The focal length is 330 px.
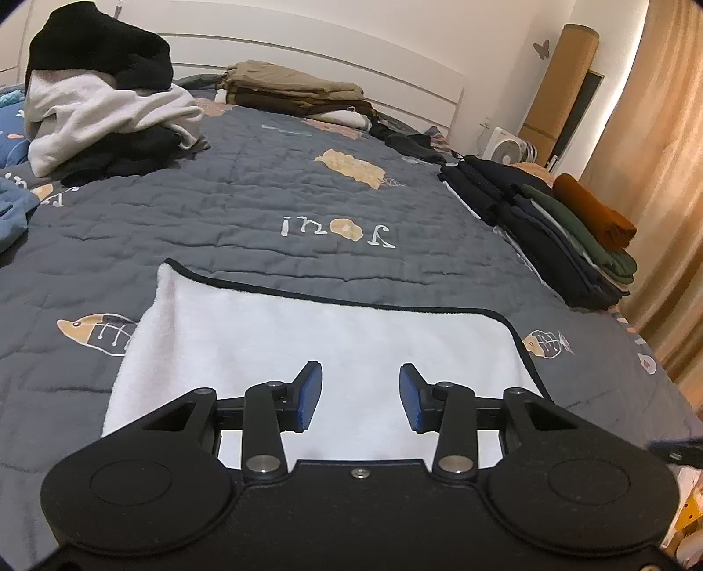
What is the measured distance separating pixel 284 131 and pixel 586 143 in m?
1.679

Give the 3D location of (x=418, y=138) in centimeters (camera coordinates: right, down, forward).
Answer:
(30.6, -80.1, 159.2)

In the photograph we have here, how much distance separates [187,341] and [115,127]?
0.455 m

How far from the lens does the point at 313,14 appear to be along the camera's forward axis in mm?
1208

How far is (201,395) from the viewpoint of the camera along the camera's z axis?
8.8 cm

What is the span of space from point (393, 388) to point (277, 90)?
1298mm

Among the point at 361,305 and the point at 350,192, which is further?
the point at 350,192

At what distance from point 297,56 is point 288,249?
1.428 metres

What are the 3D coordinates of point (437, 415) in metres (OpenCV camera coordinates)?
(0.024, 0.039, 0.095)

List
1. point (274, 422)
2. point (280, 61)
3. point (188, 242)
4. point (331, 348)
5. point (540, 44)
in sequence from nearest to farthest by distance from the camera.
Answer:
point (274, 422)
point (331, 348)
point (188, 242)
point (280, 61)
point (540, 44)

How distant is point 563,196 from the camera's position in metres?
0.672

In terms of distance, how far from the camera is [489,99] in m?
1.746

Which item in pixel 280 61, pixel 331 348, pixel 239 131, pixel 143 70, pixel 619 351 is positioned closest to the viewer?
pixel 331 348

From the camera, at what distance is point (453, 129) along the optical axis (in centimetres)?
183.2

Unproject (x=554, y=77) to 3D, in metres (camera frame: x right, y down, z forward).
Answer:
(1.244, -1.372, 1.510)

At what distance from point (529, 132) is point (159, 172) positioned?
211.2cm

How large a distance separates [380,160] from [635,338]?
96.2 centimetres

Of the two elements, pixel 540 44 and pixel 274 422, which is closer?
pixel 274 422

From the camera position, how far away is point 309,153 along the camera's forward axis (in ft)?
2.757

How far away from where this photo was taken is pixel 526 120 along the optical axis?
5.829 feet

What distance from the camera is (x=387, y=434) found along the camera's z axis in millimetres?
250

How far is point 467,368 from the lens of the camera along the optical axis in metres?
0.343

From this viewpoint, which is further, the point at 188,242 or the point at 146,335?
the point at 188,242
